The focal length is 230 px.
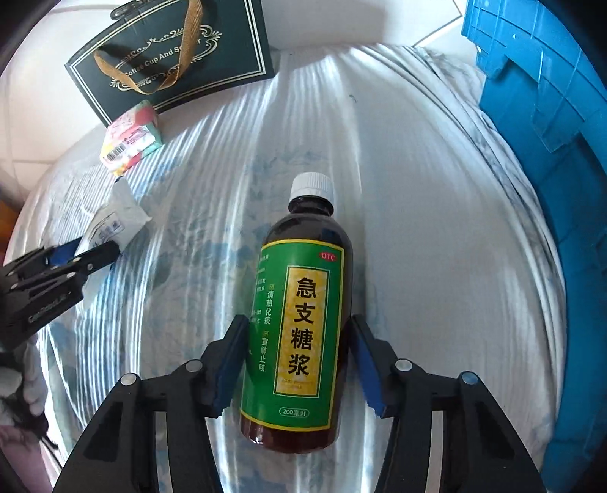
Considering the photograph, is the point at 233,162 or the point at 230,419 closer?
the point at 230,419

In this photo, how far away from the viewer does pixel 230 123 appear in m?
0.22

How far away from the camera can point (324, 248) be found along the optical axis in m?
0.11

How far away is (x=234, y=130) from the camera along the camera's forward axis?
0.21 metres

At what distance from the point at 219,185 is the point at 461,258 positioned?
0.20 metres

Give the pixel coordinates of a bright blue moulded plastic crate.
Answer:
(551, 159)

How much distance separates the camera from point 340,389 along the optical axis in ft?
0.31

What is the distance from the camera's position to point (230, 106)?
0.23 meters

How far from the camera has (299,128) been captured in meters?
0.20

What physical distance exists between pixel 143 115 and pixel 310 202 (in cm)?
23.8

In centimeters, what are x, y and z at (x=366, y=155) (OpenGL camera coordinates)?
(5.7, 8.8, -18.0)

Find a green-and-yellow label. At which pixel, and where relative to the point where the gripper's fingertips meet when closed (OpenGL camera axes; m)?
[304, 311], offset (0.001, 0.014, 0.032)

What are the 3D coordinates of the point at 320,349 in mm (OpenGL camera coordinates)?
(9, -38, -93)

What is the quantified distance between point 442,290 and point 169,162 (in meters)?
0.28

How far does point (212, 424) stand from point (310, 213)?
149 millimetres

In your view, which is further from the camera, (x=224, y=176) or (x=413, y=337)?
(x=224, y=176)

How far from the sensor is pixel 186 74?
209 mm

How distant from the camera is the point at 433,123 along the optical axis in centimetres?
19.0

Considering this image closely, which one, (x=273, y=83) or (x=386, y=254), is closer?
(x=386, y=254)
